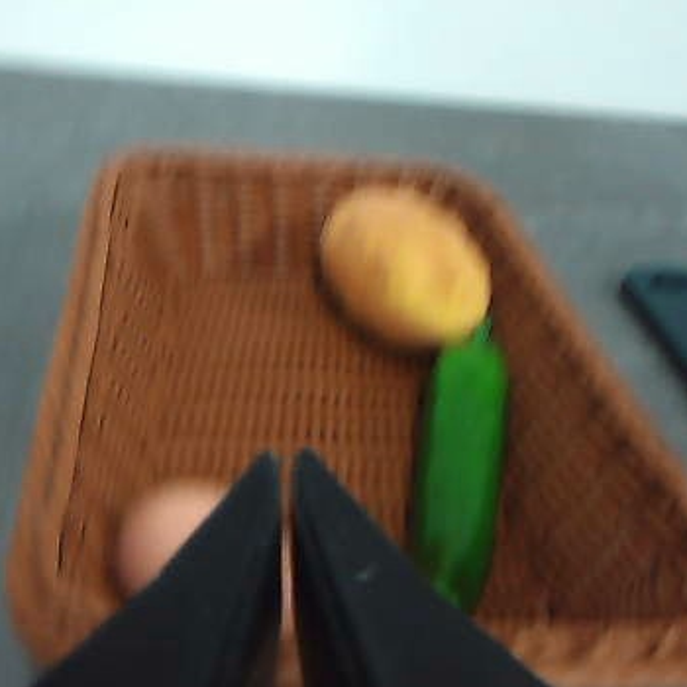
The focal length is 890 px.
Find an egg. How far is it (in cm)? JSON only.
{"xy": [159, 534], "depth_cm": 25.5}
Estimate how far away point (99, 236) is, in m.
0.362
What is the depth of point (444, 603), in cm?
8.3
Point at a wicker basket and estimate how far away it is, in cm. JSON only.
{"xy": [216, 364], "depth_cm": 38.9}
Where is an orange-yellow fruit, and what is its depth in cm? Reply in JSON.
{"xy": [405, 267], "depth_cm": 37.4}
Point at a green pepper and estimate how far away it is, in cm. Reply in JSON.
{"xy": [462, 466], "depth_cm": 30.8}
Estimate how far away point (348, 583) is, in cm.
8.6
